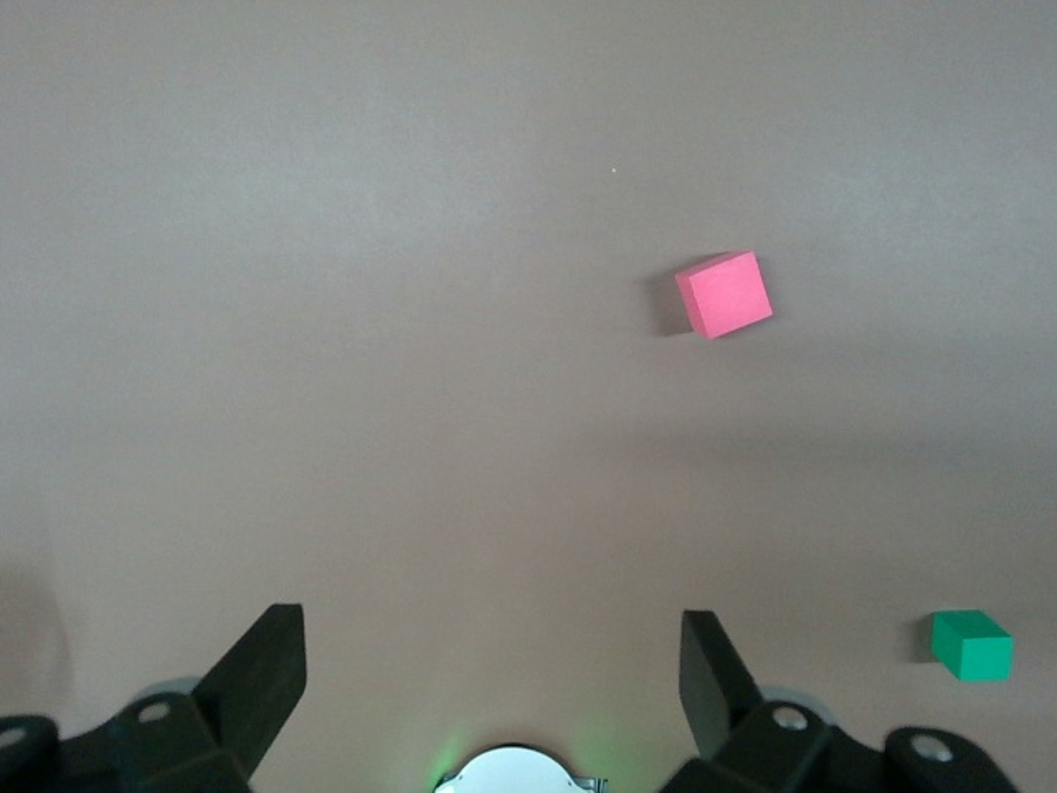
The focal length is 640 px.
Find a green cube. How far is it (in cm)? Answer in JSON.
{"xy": [975, 648], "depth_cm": 63.7}
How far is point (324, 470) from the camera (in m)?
0.670
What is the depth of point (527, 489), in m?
0.668
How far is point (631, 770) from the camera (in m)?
0.742
